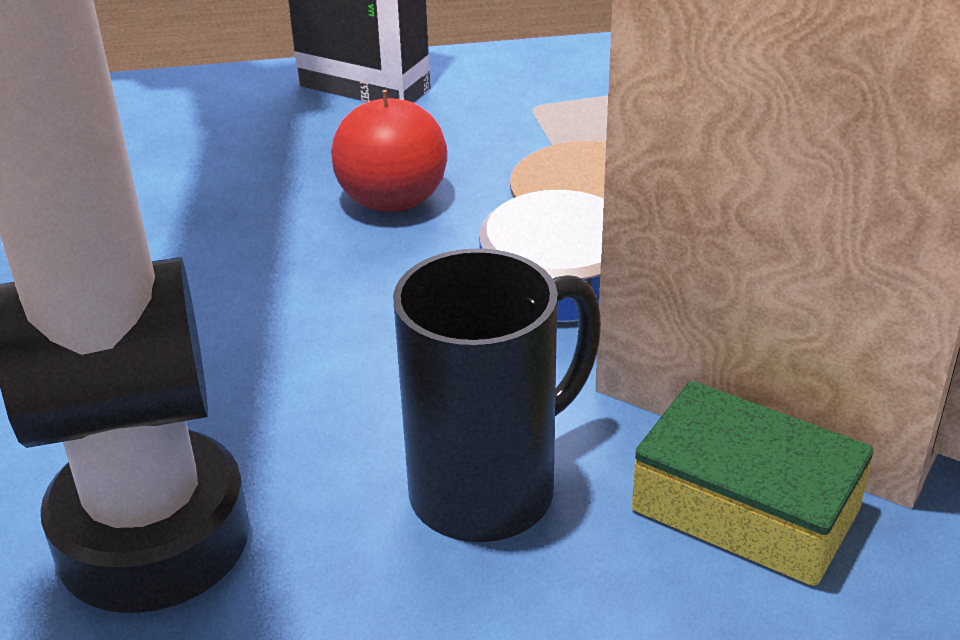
Comparing the sponge @ x=751, y=480 with the spot at pixel x=69, y=100, the nearer to the camera is the spot at pixel x=69, y=100.
Comparing the mug @ x=485, y=387 with the spot at pixel x=568, y=161, the nearer to the camera is the mug @ x=485, y=387.
Comparing the spot at pixel x=466, y=240 with the spot at pixel x=626, y=375, the nearer to the camera is the spot at pixel x=626, y=375.
